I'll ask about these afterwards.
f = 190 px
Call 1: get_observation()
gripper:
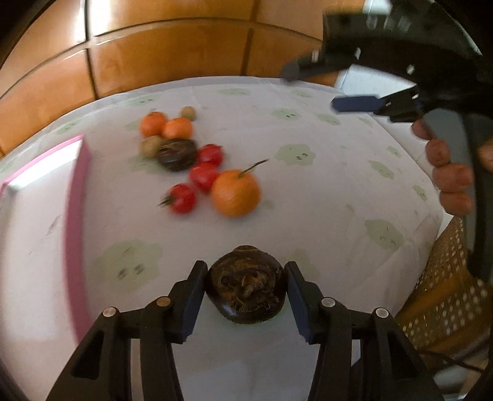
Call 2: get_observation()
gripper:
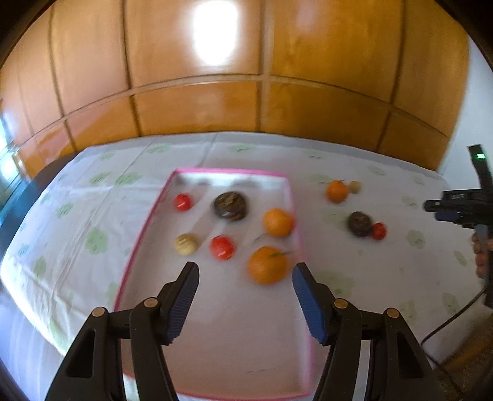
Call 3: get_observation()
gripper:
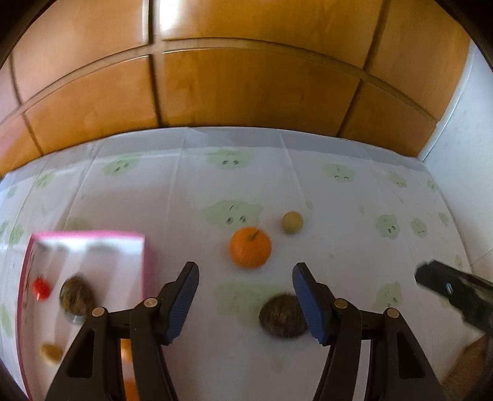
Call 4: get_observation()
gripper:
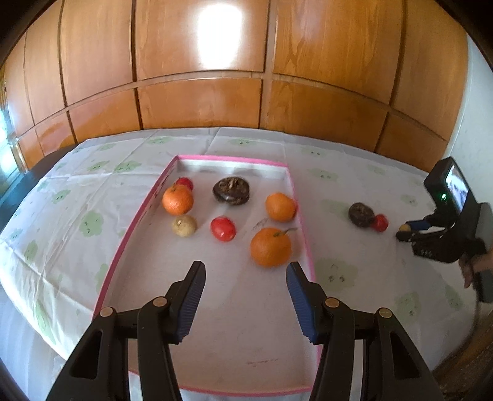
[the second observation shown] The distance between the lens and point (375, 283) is twenty centimetres.
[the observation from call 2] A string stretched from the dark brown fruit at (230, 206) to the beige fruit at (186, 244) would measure eight centimetres.
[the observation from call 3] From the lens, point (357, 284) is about eighteen centimetres away.
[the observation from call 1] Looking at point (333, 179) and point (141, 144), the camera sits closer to point (141, 144).
